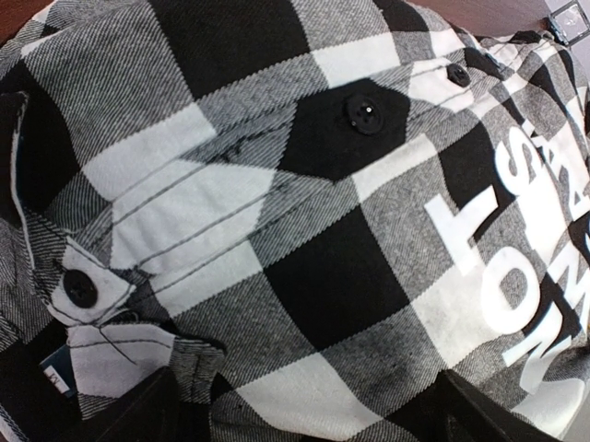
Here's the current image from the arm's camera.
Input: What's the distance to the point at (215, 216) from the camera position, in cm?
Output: Looks like 7.5 centimetres.
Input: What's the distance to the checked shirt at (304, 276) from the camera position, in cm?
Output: Looks like 8.1 centimetres.
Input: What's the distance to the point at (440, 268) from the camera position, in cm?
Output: Looks like 9.2 centimetres.
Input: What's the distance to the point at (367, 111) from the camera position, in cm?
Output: Looks like 8.6 centimetres.
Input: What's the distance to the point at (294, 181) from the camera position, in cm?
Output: Looks like 8.1 centimetres.
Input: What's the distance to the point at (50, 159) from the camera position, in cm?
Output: Looks like 6.4 centimetres.
